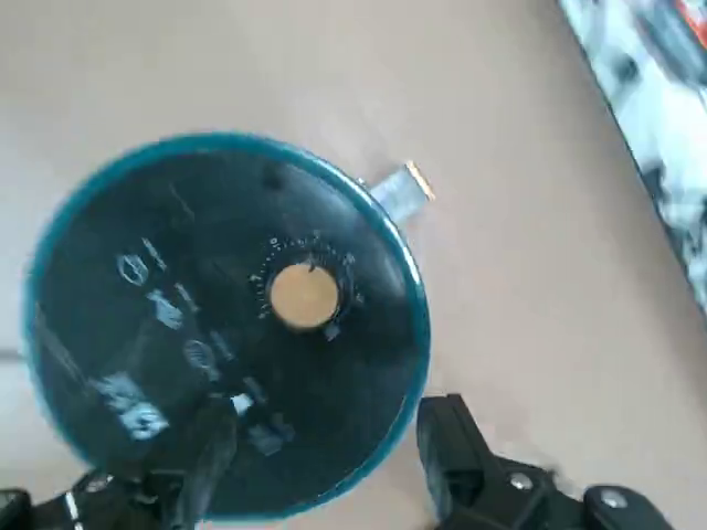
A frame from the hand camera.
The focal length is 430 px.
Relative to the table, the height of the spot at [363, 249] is 26 centimeters.
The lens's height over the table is 47 centimeters.
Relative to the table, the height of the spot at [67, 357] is 26 centimeters.
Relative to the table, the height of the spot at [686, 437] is 0 centimeters.
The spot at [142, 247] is 26 centimeters above the table.
